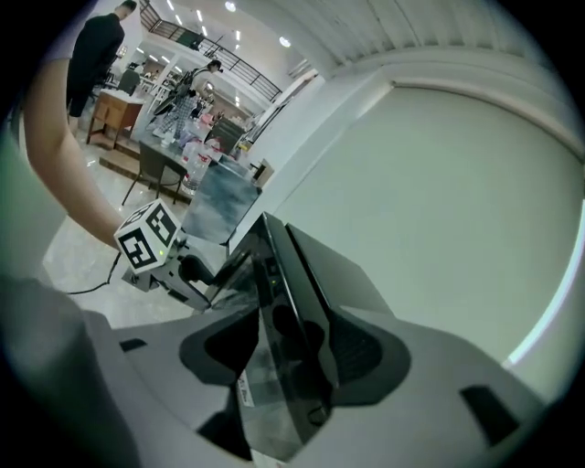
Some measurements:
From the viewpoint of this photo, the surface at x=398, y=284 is 0.49 metres away.
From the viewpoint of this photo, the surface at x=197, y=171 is 1.38 metres away.
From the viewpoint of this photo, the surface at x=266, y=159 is 1.57 metres away.
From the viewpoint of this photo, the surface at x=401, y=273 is 0.50 metres away.
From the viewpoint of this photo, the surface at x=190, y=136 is 1.62 metres away.
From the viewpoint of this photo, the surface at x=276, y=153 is 1.43 metres away.
